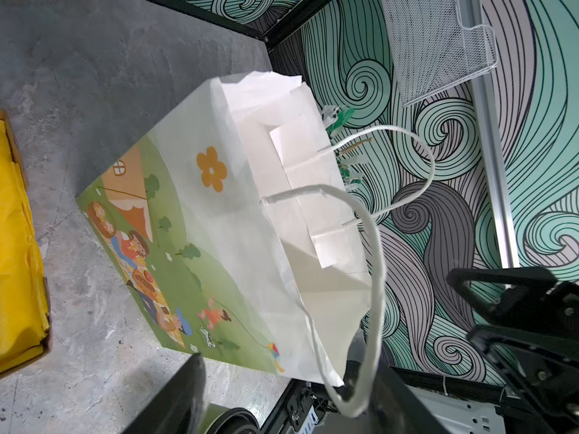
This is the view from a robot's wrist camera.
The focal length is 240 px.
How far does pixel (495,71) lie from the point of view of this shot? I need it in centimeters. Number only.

49.0

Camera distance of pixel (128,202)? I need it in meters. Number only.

0.216

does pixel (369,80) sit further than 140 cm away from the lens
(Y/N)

N

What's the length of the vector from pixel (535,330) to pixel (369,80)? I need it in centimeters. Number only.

56.6

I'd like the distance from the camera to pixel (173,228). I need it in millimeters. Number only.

192

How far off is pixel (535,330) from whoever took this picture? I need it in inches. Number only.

8.7

